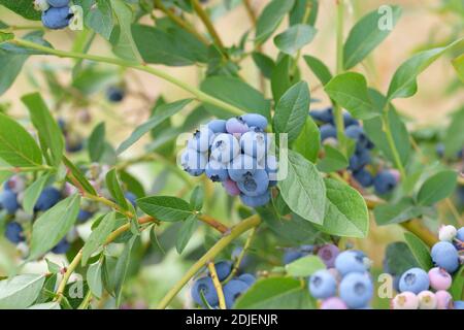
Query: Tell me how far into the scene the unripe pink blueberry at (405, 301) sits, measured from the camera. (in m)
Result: 0.54
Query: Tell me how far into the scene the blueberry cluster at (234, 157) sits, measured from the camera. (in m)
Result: 0.57
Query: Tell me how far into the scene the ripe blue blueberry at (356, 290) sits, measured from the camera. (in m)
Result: 0.51
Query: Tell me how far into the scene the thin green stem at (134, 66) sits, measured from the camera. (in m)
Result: 0.65
